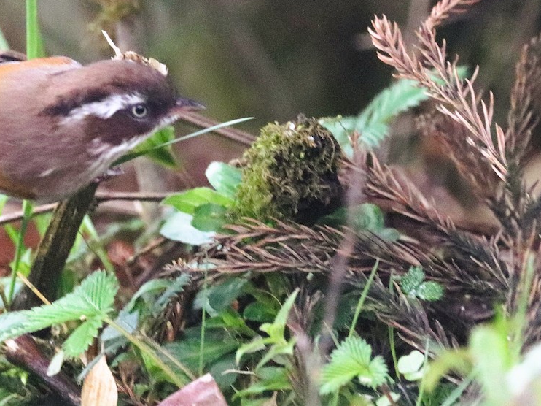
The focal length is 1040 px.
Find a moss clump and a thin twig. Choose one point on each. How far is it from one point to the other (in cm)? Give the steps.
Moss clump: pixel (290, 173), depth ≈ 28.4 cm
Thin twig: pixel (343, 250), depth ≈ 27.2 cm
Offset in the image plane ≈ 2.4 cm
Depth offset = 28.4 − 27.2 = 1.2 cm
Total distance = √(offset in the image plane² + depth offset²) = √(2.4² + 1.2²) = 2.7 cm
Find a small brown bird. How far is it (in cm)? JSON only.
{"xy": [25, 117], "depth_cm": 33.0}
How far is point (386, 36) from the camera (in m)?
0.28
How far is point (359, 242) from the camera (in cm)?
28.2
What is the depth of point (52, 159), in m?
0.32
